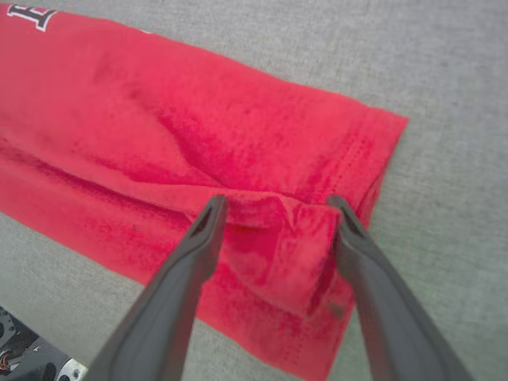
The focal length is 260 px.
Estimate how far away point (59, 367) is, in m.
0.384
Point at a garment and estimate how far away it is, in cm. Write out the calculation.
Position in the image: (200, 116)
Opposite edges: (107, 268), (181, 42)
Size in the image = √((181 − 107)² + (268 − 42)²) = 238 px
Real size ≈ 13.8 cm
Distance = focal length × real size / size in the image = 260 × 13.8 / 238 = 15.1 cm
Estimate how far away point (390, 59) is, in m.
0.132
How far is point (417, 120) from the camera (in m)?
0.125
